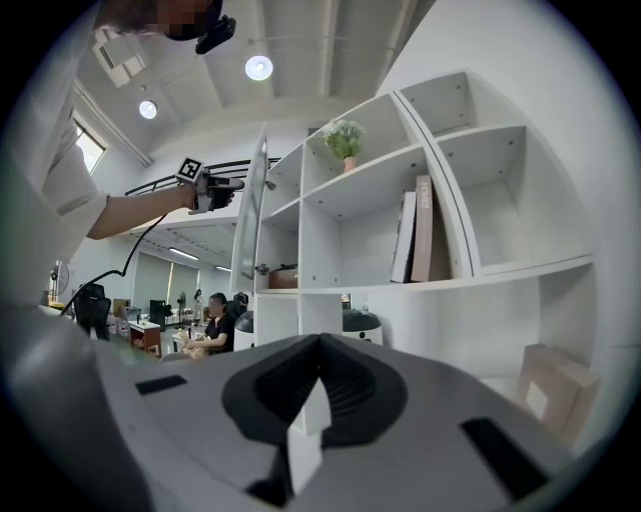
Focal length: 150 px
The distance from the camera to the spot at column 291, row 160 is 65.8 centimeters.
Between the spot at column 236, row 340 and the spot at column 276, row 126, the one more in the foreground is the spot at column 236, row 340.
Between the spot at column 339, row 300 and the spot at column 221, row 153, the lens is nearest to the spot at column 339, row 300.
